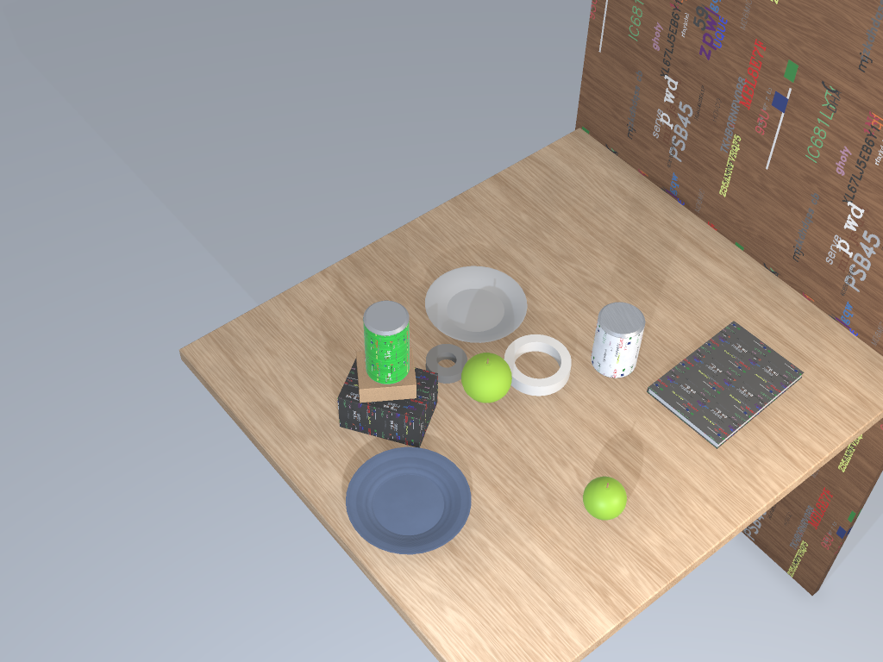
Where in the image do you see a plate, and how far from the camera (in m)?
[408, 501], 1.787 m

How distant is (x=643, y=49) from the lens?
208.6 cm

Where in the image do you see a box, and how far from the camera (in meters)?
[391,414], 1.807 meters

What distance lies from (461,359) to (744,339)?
47.1 centimetres

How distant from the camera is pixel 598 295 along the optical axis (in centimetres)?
206.3

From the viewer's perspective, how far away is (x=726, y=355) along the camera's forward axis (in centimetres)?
196.4

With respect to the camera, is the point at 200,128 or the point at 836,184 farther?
the point at 200,128

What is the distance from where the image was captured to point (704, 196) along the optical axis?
2.15 meters

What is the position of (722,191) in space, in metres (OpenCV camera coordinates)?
(0.491, -0.244, 2.104)

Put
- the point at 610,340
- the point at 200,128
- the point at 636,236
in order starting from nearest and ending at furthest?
the point at 610,340, the point at 636,236, the point at 200,128

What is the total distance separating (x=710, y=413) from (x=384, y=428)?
1.685 ft

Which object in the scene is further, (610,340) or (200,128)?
(200,128)

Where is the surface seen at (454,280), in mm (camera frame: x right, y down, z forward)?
(21, -86, 2061)

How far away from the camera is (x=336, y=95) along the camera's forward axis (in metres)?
3.51

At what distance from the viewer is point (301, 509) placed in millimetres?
2606

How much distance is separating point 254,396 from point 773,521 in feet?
3.82

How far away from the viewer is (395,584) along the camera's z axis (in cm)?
170.3

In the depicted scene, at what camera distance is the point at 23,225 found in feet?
10.33

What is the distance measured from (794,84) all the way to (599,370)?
0.54 meters
